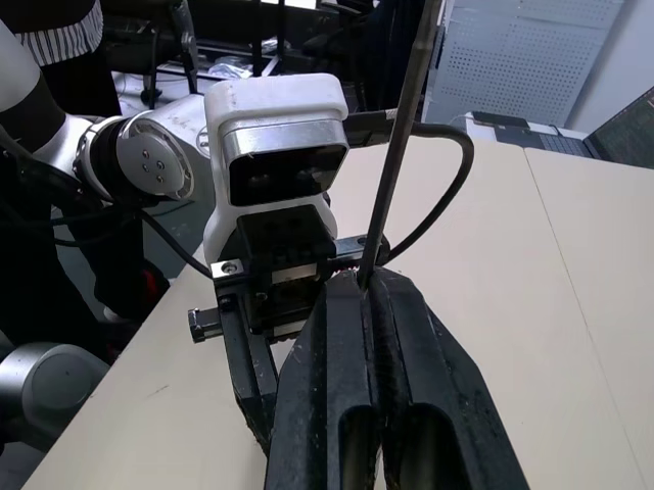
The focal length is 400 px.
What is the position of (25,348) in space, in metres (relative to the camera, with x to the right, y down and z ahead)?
(-0.287, 0.100, 0.384)

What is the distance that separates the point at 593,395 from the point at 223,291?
333 millimetres

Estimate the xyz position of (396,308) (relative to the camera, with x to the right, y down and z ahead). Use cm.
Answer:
(1.4, 1.2, 7.4)

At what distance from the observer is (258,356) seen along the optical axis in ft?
0.485

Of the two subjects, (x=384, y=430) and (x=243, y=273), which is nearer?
(x=384, y=430)

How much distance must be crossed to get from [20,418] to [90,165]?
0.241 metres

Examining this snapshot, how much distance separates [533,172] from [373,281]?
25.94 inches

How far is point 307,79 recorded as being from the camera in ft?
0.441

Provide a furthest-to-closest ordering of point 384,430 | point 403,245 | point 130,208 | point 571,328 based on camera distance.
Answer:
1. point 571,328
2. point 130,208
3. point 403,245
4. point 384,430

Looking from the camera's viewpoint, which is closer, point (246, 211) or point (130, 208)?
point (246, 211)

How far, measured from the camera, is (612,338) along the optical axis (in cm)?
38.5

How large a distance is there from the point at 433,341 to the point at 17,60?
34.0 cm

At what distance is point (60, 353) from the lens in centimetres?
38.3

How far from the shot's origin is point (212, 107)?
0.126 metres

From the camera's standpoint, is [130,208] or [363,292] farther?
[130,208]

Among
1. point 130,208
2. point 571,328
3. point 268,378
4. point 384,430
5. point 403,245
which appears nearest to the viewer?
point 384,430

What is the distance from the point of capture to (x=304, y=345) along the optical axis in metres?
0.071

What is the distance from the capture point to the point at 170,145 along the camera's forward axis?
236 mm

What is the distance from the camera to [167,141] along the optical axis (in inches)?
9.29

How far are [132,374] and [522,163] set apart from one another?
2.094 ft

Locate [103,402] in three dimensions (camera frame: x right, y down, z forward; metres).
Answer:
(-0.171, 0.123, 0.311)

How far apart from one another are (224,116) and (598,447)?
1.155 ft

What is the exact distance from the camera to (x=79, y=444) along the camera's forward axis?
0.284 meters
